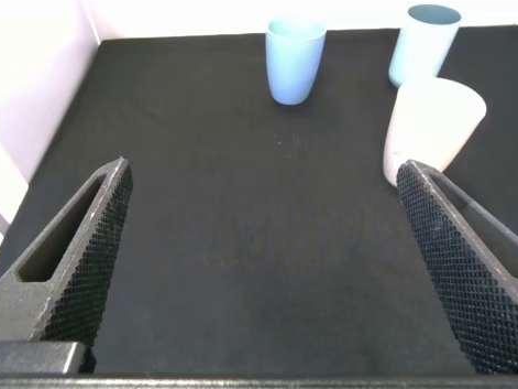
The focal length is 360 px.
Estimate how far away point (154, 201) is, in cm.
40.1
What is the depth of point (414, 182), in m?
0.118
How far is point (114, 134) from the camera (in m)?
0.488
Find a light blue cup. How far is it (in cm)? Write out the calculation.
Position in the image: (296, 75)
Opposite edges: (296, 19), (296, 104)
Span in the image = 104 − 19 = 85 px
Physical span ≈ 11.3 cm
Distance from the camera = focal length × physical span ÷ span in the image = 360 × 11.3 ÷ 85 = 47.9 cm
